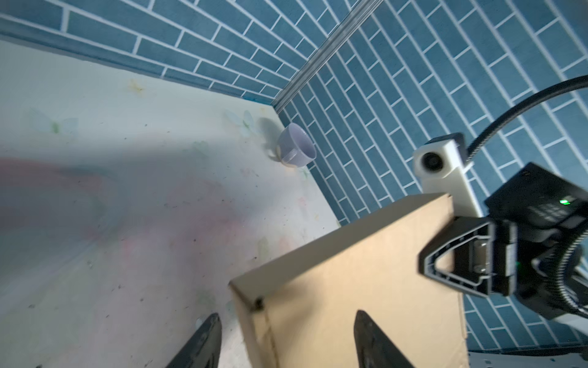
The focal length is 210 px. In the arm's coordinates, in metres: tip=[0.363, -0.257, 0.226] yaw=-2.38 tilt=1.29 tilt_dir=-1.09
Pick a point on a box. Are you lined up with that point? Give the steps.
Box: at (366, 287)
Going straight down, the gripper lands at: (272, 324)
Error right in the image ≈ 0.057 m
Error up in the image ≈ 0.024 m
Image right, in the arm's axes = (cos(yaw), sin(yaw)) = (cos(-2.38), sin(-2.38)) = (-0.724, -0.690)
Image up, in the arm's axes = (-sin(yaw), cos(yaw)) = (0.690, -0.724)
Move = error right × image right + error up × image up = 0.057 × (-0.724, -0.690) + 0.024 × (0.690, -0.724) = (-0.025, -0.057) m
Target = tip + move = (0.363, -0.257) + (-0.025, -0.057) = (0.338, -0.314) m
Length of the move = √((-0.025)² + (-0.057)²) = 0.062 m
Lined up (within 0.02 m)? 0.062 ≥ 0.02, so no
